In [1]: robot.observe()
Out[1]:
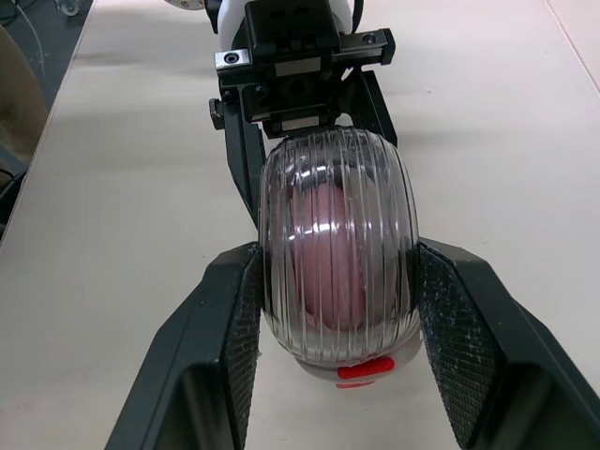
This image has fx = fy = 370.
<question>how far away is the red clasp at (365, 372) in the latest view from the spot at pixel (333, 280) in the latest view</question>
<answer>31 millimetres</answer>
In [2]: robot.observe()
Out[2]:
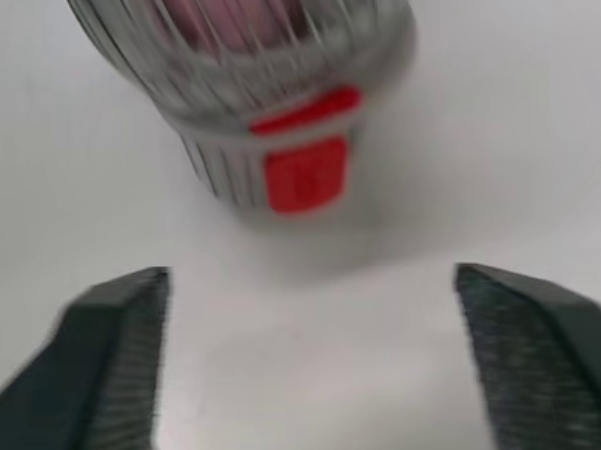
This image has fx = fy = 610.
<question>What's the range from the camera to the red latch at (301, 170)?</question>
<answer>128 millimetres</answer>
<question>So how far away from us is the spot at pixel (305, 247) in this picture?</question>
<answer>159 millimetres</answer>
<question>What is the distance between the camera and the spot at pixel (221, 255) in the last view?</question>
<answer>160 millimetres</answer>
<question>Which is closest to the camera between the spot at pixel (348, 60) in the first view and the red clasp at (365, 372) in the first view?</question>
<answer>the red clasp at (365, 372) in the first view</answer>
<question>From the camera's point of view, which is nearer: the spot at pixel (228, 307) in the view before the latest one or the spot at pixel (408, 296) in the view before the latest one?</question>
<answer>the spot at pixel (228, 307) in the view before the latest one</answer>
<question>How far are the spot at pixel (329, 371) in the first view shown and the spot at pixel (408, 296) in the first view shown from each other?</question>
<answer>30 millimetres</answer>
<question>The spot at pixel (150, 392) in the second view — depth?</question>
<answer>84 millimetres</answer>
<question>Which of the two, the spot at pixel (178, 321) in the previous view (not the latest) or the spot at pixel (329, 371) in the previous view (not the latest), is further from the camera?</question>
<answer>the spot at pixel (329, 371) in the previous view (not the latest)</answer>
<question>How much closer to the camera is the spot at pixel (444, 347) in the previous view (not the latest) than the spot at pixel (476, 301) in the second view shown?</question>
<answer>22 millimetres</answer>
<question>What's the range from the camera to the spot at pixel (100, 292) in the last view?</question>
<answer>85 millimetres</answer>
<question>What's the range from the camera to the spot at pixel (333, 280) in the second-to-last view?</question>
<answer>89 millimetres</answer>
